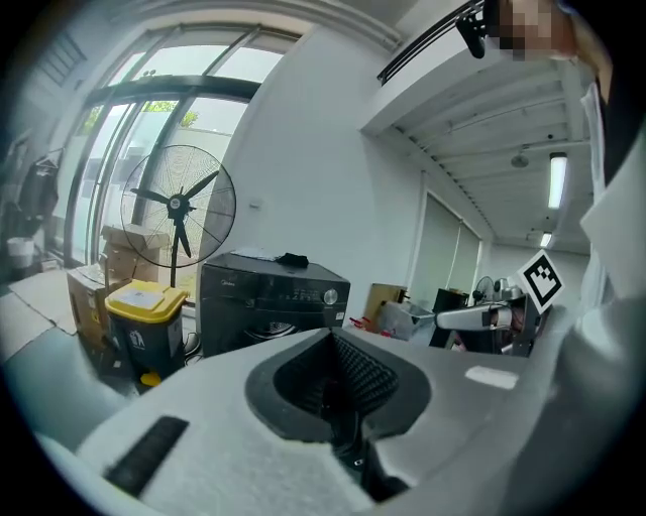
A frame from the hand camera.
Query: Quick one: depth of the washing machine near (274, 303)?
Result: ~1.8 feet
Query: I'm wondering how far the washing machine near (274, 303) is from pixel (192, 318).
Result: ~4.7 feet
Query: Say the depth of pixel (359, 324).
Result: ~4.0 feet
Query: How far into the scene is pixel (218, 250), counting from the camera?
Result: ~3.6 feet
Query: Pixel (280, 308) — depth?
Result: ~1.8 feet
